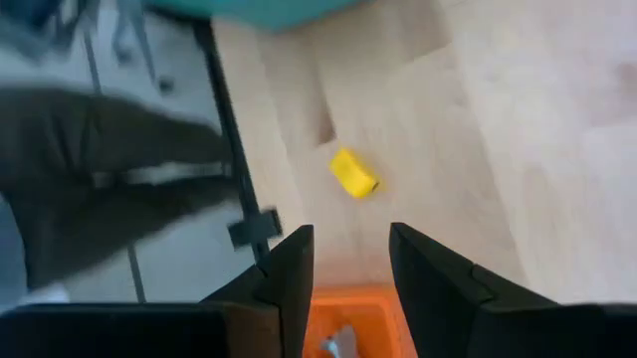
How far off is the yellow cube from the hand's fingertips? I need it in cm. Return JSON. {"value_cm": 11.5}
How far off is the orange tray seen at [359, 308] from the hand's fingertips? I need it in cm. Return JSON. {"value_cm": 16.1}
